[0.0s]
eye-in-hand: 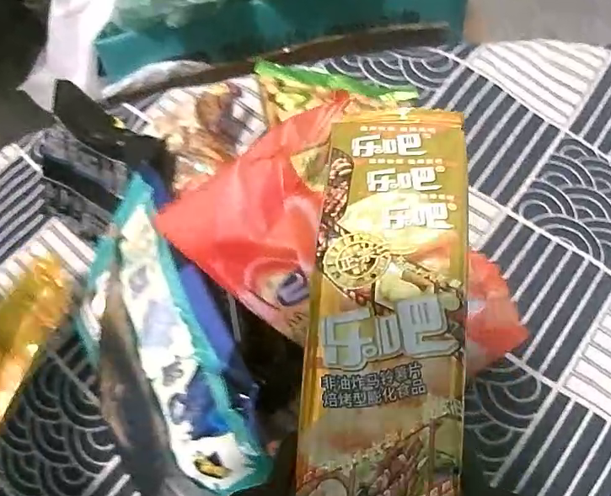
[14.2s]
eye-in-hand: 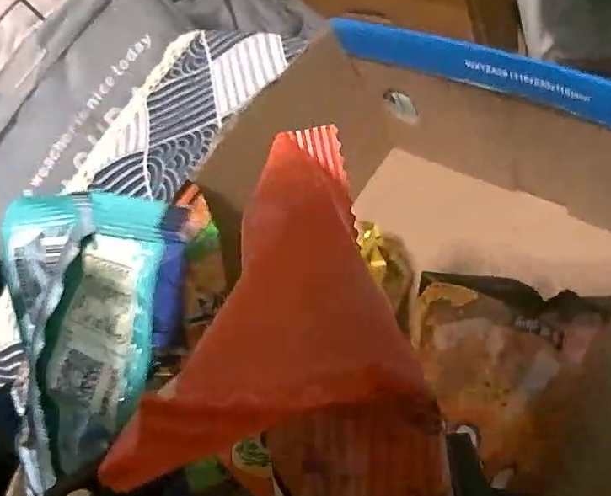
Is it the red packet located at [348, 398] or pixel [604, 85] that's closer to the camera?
The closer one is the red packet located at [348, 398].
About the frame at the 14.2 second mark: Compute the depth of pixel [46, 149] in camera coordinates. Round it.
Depth: 48 centimeters.
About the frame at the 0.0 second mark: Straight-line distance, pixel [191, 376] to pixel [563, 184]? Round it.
~23 centimeters
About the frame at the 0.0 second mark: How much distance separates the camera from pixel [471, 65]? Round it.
The camera is 31 centimeters from pixel [471, 65].
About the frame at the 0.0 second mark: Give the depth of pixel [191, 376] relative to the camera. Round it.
19 centimeters.
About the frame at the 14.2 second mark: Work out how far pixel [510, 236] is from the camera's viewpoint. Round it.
Around 28 centimeters.
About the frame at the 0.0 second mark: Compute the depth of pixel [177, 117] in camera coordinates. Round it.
Estimated at 27 centimeters.
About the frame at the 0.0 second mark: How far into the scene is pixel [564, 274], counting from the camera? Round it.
Looks like 25 centimeters.
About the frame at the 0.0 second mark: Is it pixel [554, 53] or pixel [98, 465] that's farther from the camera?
Pixel [554, 53] is further.
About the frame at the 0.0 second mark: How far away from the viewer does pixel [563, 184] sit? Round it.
The depth is 28 centimeters.
